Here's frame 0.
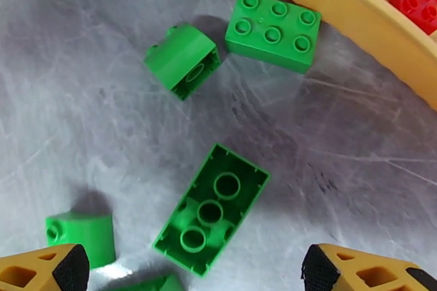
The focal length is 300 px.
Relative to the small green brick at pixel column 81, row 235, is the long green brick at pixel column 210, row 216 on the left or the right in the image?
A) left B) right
B
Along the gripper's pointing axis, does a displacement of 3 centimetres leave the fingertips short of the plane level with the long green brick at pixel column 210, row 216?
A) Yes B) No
A
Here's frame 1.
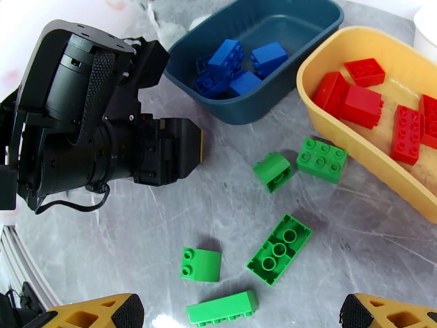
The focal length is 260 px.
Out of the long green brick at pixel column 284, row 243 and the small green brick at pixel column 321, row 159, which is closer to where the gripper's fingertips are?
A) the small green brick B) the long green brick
B
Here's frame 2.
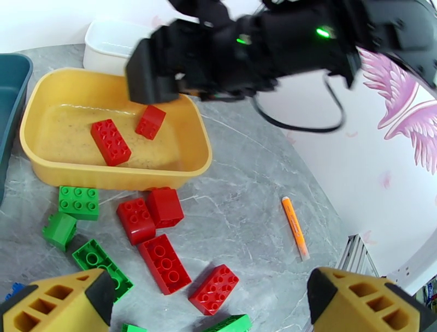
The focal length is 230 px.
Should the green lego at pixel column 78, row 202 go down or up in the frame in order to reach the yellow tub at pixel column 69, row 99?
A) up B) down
A
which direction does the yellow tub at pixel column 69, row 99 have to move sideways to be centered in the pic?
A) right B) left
A
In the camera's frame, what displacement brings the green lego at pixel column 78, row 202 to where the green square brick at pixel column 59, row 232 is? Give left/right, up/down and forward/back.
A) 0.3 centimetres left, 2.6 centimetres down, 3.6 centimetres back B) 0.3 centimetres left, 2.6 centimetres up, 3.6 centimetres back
A
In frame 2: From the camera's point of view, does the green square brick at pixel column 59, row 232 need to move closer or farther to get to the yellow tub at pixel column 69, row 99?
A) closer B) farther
B
